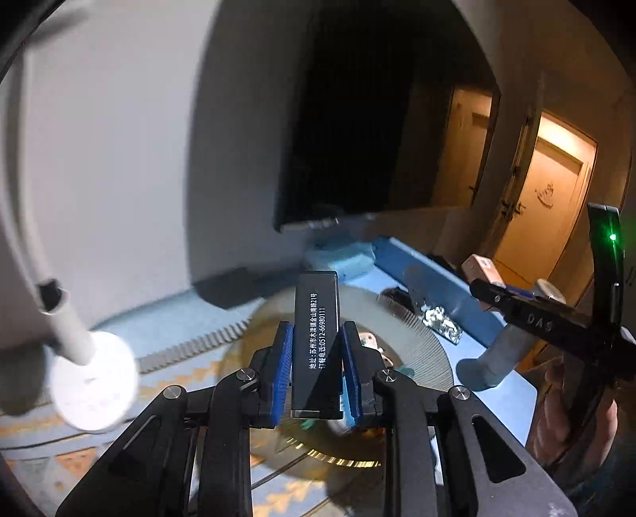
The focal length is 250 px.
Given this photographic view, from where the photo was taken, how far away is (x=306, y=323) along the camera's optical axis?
121 millimetres

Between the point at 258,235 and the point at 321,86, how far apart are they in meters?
0.260

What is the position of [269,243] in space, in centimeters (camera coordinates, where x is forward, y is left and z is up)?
(43.1, 8.1, 4.0)

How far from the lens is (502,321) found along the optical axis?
0.373 m

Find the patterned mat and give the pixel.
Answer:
[60, 461]

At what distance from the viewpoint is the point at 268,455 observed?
0.205 m

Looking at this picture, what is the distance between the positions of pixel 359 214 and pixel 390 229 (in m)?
0.361

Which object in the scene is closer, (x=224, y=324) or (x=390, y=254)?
(x=224, y=324)

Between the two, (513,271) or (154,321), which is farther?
(513,271)

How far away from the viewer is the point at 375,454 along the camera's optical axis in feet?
0.600

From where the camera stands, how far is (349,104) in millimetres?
247

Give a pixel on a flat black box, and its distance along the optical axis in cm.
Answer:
(317,330), 11.8 cm

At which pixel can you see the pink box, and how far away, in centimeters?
[479,271], 18.5 centimeters

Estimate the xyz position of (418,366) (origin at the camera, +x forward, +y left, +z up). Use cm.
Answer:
(31.9, -15.4, -15.0)

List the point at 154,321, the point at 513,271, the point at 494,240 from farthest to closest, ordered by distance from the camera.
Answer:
the point at 513,271 → the point at 494,240 → the point at 154,321

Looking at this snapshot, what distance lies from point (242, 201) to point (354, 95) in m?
0.220

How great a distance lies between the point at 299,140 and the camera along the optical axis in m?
0.239

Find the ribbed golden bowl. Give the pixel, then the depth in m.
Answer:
[421, 350], 0.325 m

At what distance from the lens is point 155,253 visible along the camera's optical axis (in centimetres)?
29.3

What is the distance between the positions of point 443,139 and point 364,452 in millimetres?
588

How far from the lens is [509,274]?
2667mm
